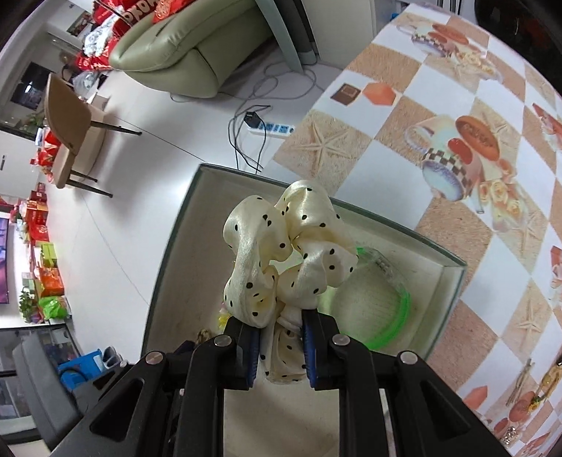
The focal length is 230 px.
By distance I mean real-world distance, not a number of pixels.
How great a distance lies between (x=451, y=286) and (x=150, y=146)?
1.415 m

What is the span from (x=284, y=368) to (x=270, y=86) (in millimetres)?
1070

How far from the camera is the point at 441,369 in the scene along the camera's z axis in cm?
12.4

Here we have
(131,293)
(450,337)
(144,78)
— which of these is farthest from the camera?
(131,293)

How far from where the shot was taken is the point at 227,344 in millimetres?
71

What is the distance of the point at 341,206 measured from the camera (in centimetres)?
13.9

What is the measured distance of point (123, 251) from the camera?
42.43 inches

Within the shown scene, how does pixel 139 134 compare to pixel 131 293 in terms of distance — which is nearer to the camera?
pixel 131 293

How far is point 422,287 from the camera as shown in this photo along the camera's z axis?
14.0cm

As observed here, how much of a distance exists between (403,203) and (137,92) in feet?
6.695

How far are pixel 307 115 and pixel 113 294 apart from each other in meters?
1.486

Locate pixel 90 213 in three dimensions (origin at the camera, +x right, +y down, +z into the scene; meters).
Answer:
(-1.476, -0.145, 1.298)

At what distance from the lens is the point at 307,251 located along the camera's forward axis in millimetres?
96

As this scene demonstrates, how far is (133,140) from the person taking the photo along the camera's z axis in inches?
46.92

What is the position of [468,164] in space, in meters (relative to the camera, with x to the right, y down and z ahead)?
(0.160, -0.058, 0.140)

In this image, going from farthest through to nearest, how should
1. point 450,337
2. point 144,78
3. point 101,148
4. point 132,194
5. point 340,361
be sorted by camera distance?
point 101,148
point 132,194
point 144,78
point 450,337
point 340,361

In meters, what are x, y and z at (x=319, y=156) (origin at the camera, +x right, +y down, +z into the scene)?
(0.032, -0.060, 0.181)

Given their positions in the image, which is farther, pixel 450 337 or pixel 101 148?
pixel 101 148

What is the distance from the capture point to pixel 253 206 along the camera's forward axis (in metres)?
0.098

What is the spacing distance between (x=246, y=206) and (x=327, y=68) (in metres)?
1.030

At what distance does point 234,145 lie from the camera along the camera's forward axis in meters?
0.896

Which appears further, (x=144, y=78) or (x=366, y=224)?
(x=144, y=78)

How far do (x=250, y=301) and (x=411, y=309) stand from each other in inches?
4.91
